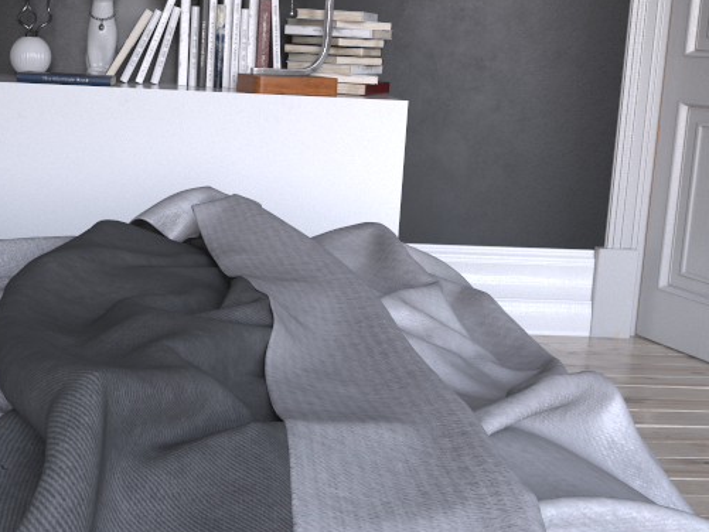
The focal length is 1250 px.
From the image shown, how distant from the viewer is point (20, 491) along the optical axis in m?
0.97

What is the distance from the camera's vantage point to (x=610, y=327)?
4.85 meters

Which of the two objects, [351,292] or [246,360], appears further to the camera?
[351,292]

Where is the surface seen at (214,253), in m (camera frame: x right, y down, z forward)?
(-0.23, -0.02, 2.05)

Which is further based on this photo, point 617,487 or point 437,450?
point 617,487

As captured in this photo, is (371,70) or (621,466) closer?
(621,466)

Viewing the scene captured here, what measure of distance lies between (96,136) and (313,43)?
33.7 inches

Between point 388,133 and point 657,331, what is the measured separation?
4.88 ft

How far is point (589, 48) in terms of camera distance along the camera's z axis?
468 cm

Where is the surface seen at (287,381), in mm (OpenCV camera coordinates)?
(-73, 126, 1372)

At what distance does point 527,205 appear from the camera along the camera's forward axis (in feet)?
15.6

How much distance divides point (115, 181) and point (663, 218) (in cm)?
210

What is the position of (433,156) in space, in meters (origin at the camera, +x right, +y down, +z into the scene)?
(0.29, -0.40, 4.65)

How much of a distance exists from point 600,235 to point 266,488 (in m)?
3.98

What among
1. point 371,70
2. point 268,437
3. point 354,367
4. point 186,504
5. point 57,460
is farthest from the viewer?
point 371,70

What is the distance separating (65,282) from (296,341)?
0.35 metres

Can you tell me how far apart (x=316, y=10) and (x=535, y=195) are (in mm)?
1182

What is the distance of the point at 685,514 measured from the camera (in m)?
1.15

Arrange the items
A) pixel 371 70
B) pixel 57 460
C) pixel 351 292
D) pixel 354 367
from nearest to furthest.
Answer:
1. pixel 57 460
2. pixel 354 367
3. pixel 351 292
4. pixel 371 70

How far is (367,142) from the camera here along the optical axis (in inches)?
155

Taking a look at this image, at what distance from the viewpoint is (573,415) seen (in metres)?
1.53

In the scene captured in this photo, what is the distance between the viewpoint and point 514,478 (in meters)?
1.08

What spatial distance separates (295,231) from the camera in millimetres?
2093
